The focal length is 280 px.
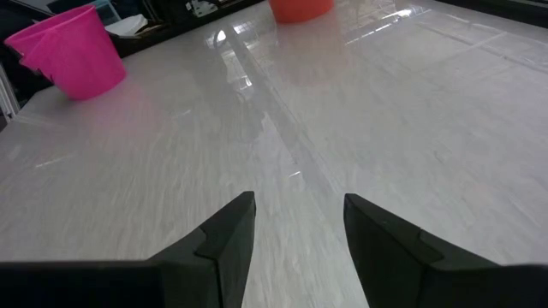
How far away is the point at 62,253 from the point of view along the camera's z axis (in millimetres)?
242

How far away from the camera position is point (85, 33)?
431mm

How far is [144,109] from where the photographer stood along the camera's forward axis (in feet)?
1.321

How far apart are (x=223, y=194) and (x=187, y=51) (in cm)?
39.9

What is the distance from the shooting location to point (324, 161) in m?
0.235

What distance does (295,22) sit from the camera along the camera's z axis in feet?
1.587

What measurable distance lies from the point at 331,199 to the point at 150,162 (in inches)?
8.12

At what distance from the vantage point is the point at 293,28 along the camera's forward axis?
469 millimetres

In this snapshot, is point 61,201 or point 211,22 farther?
point 211,22

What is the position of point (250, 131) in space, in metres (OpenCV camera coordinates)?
(-0.026, -0.025, 0.294)

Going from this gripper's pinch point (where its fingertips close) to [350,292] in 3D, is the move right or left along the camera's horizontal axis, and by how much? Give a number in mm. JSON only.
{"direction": "right", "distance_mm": 33}

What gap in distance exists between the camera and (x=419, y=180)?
0.649ft

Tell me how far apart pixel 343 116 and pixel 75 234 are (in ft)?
0.900

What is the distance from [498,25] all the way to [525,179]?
0.742 ft

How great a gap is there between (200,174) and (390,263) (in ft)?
0.723

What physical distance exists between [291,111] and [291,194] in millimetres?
112

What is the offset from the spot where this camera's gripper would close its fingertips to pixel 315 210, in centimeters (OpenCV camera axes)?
(1.9, 2.2, 9.5)

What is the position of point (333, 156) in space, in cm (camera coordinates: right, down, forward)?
(5.0, 0.1, 23.6)

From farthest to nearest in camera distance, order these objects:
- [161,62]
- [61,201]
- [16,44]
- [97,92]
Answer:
[161,62]
[97,92]
[16,44]
[61,201]

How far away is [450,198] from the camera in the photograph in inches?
7.15

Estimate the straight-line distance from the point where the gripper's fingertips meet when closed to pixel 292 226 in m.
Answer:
0.097

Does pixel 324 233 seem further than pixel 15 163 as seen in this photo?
No

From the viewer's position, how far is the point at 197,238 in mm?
67

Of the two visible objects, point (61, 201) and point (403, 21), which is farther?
point (403, 21)

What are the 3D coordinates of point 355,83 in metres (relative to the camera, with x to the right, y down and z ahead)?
(0.089, -0.079, 0.303)

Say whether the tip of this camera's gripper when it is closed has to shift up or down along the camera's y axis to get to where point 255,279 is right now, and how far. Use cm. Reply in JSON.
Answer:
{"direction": "down", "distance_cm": 6.2}

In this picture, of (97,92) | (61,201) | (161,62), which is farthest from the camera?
(161,62)
